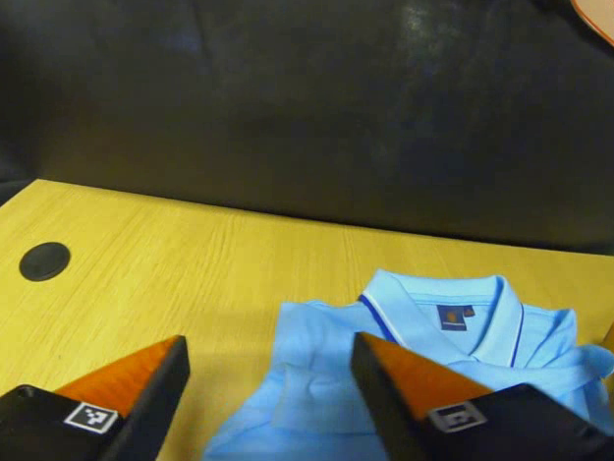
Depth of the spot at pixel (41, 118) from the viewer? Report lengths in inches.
Its depth is about 9.0 inches.
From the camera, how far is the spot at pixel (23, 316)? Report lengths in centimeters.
15.8 centimeters.
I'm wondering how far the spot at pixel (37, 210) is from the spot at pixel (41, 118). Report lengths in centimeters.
~11.8 centimeters
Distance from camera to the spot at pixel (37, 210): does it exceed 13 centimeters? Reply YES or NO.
YES.
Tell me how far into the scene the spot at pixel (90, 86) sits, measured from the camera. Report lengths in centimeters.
Somewhere near 21.3 centimeters.
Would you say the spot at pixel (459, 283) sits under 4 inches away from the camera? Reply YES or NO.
NO.
